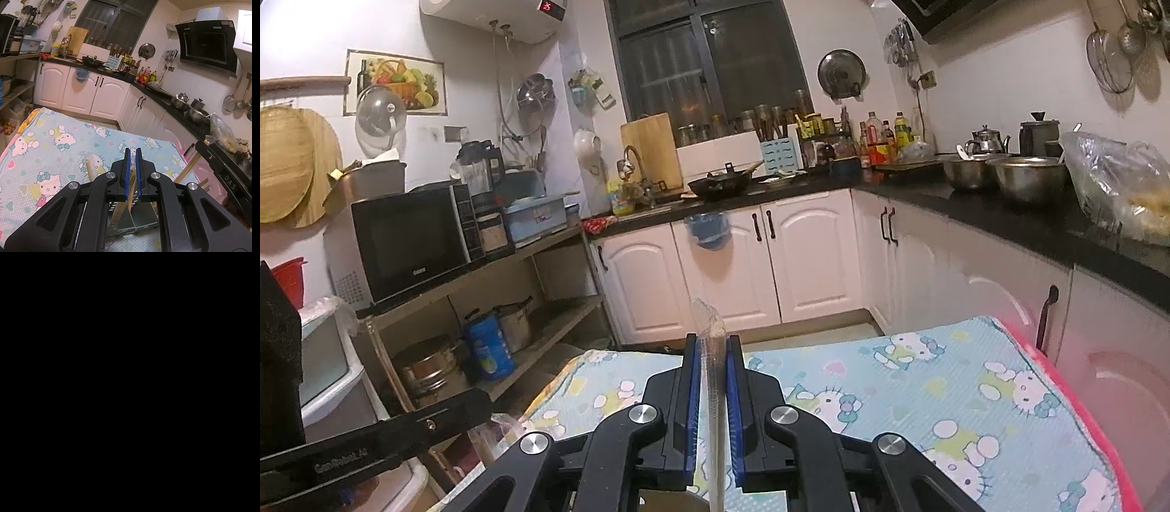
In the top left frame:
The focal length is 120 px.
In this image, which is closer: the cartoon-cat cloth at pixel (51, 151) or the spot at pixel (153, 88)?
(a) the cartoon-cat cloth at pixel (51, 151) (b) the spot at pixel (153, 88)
a
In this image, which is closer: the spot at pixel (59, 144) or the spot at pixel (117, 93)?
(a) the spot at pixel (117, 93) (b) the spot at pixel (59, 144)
b
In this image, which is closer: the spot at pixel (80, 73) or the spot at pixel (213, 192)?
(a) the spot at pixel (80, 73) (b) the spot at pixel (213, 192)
b
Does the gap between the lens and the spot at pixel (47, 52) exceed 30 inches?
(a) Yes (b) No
a
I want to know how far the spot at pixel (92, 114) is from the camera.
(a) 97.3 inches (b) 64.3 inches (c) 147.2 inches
b
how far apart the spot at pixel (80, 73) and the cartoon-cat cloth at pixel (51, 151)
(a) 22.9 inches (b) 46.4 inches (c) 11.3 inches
b
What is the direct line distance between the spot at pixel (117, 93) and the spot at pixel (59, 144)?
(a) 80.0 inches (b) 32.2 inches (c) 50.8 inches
c
